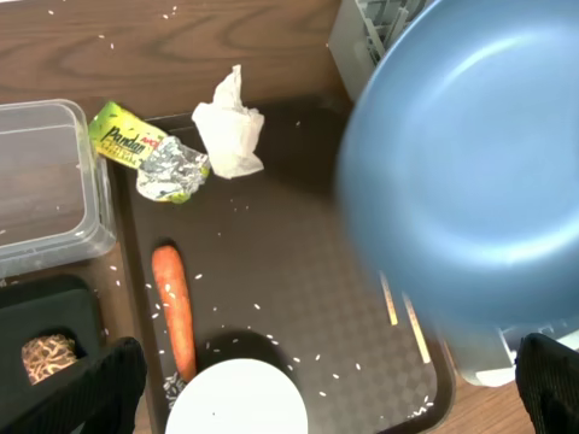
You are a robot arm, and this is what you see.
the orange carrot left-right relation to gripper: left
the white tissue left-right relation to gripper: left
fingers to the white tissue forward along the gripper's pointing direction: 372 millimeters
the orange carrot along-axis offset from the jaw tips: 257 millimeters
